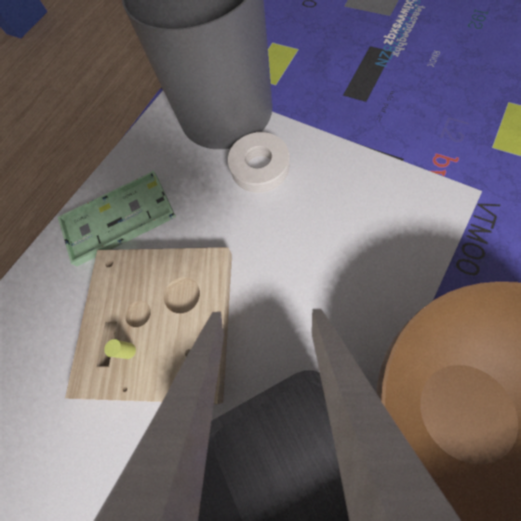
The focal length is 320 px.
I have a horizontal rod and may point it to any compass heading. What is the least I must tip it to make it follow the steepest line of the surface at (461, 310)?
approximately 64°
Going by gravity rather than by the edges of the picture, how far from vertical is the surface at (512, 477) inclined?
approximately 55°
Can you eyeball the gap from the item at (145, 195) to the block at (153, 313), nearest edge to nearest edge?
approximately 0.007 m
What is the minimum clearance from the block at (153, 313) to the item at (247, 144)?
approximately 0.080 m
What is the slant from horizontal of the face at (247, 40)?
approximately 90°
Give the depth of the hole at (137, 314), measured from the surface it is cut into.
approximately 0.011 m
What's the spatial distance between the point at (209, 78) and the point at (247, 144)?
approximately 0.086 m
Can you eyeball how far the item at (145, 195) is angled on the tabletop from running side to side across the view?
approximately 27°
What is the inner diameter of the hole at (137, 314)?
approximately 0.027 m
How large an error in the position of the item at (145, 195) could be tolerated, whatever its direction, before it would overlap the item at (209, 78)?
approximately 0.063 m
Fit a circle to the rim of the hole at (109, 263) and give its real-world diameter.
approximately 0.009 m
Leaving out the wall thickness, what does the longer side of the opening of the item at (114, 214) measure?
approximately 0.121 m
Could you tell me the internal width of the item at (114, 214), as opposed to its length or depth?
approximately 0.062 m
